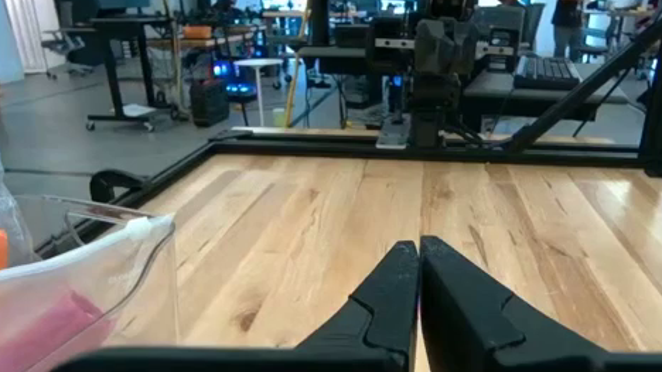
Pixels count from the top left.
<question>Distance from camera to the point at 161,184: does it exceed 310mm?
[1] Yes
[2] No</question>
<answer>[1]</answer>
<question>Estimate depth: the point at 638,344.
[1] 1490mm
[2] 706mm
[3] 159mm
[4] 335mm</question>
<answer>[4]</answer>
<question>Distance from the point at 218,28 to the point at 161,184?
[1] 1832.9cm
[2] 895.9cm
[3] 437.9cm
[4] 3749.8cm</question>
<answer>[3]</answer>
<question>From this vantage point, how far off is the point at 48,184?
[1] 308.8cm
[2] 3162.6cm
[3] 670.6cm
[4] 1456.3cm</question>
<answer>[1]</answer>
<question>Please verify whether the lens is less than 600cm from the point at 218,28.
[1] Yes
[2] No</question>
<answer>[1]</answer>
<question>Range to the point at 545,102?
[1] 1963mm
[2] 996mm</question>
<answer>[2]</answer>
